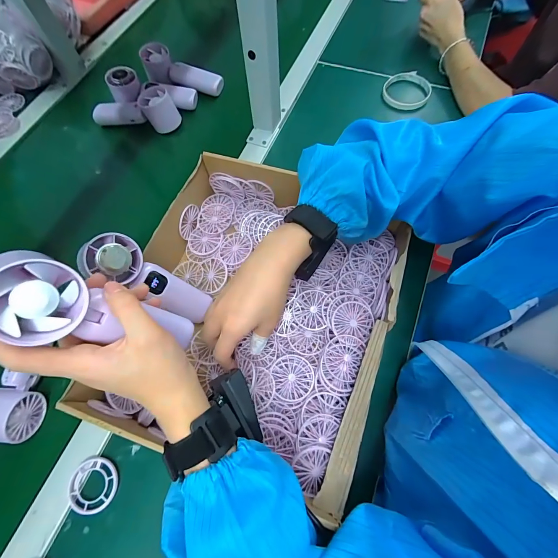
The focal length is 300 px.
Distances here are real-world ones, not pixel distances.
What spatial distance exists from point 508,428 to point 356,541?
146mm

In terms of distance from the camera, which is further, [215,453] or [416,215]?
[416,215]

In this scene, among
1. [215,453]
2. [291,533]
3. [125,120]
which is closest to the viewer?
[291,533]

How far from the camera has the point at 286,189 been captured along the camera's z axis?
0.422 meters

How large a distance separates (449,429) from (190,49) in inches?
61.73

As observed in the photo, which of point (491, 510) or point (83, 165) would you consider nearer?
point (491, 510)

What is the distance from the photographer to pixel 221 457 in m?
0.229

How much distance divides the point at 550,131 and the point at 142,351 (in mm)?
347

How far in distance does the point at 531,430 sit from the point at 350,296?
0.737 feet

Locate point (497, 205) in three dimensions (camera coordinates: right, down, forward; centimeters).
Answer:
(17.9, -6.0, 24.4)

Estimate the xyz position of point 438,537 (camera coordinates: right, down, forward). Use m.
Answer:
(0.101, 0.164, 0.189)

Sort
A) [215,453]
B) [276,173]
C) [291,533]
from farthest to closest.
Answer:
[276,173], [215,453], [291,533]

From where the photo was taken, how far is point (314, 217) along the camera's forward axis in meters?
0.307

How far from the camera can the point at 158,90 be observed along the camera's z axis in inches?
20.68

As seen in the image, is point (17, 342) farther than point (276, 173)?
No

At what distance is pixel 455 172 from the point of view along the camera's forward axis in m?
0.286

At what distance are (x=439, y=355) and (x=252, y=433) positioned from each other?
0.180 m

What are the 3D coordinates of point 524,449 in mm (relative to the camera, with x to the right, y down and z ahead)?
(123, 86, 149)

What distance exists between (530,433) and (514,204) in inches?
6.63

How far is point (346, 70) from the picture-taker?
59.6cm

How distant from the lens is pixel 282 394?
0.341 m

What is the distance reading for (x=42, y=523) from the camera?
325 mm

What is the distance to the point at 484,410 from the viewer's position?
0.176m
